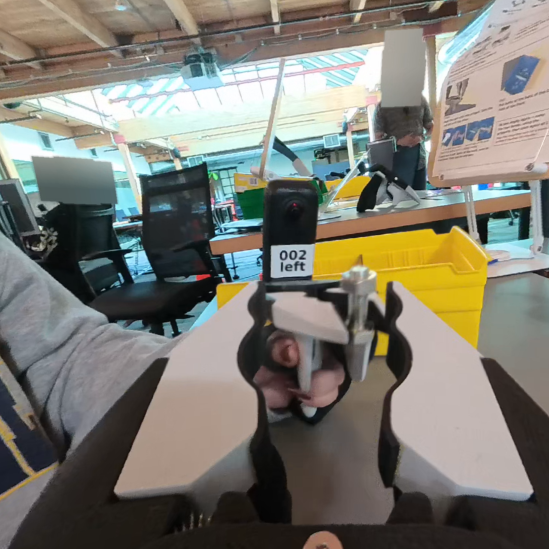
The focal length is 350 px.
Pixel [50, 222] to pixel [280, 444], how far? Measure in millimetres.
2485

Pixel [301, 207] or pixel [94, 241], which one's closer?
pixel [301, 207]

Which object has the greater depth, pixel [76, 405] or pixel [50, 222]?
pixel [50, 222]

Work out how far pixel [280, 444] is from the camera's viewpoint. Measure in millimetres.
266

How far off is pixel [249, 28] from whoever took this picture? Measure in millimetres.
5378

distance from pixel [294, 365] to pixel [94, 241]? Measure in millimetres.
2615

